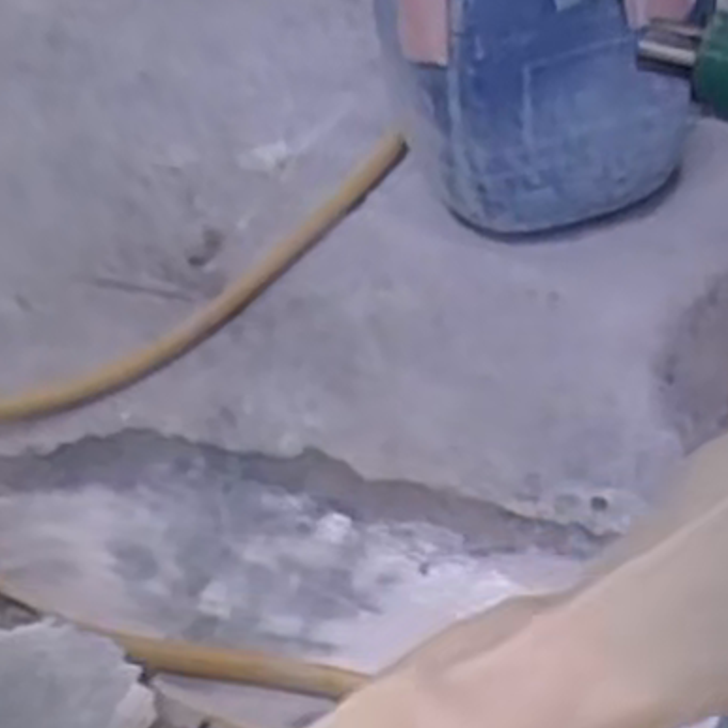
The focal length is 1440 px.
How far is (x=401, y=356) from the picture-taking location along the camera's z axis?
1.783 m

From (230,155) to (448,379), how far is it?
50.4 cm

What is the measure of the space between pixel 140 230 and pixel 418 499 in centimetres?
57.9

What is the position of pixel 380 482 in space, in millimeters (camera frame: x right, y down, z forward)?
(19, 131, 1635)

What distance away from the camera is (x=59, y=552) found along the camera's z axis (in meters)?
1.627

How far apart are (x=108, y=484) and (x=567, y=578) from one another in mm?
532

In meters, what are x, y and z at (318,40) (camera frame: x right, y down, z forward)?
(-0.070, -0.498, 2.187)

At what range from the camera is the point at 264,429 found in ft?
5.595

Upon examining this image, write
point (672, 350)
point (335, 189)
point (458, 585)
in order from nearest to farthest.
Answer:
point (458, 585) < point (672, 350) < point (335, 189)

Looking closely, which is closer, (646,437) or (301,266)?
(646,437)

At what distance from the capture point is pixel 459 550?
1.585 metres

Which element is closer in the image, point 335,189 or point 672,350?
point 672,350

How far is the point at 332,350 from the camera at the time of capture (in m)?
1.768

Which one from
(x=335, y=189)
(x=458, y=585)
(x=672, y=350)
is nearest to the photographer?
(x=458, y=585)

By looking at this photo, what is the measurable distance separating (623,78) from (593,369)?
354 mm

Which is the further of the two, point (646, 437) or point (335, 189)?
point (335, 189)

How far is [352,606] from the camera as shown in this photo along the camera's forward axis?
5.117 ft

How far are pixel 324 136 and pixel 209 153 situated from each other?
0.166 m

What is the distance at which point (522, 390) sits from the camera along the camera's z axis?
1.745 meters

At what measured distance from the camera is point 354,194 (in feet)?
6.381

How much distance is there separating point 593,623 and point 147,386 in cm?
135.3

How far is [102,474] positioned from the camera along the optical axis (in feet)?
5.570

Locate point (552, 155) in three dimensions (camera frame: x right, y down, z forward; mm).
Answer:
(232, -256, 1753)
